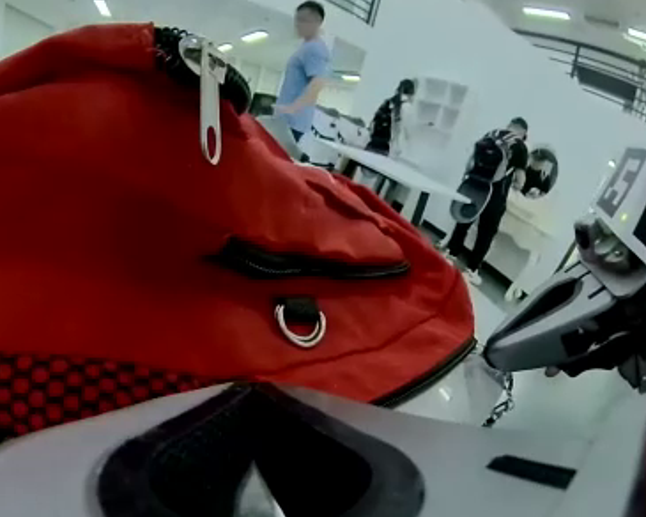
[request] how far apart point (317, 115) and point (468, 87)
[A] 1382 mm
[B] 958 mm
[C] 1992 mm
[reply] [C] 1992 mm
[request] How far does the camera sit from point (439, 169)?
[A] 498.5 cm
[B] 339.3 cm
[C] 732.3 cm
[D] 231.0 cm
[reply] [B] 339.3 cm
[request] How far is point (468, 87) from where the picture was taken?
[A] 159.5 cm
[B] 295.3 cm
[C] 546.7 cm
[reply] [B] 295.3 cm
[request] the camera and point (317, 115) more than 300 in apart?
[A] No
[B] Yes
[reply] [A] No
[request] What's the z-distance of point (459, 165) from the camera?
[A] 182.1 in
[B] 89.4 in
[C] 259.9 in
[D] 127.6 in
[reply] [D] 127.6 in
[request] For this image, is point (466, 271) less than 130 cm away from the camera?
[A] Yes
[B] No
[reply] [B] No
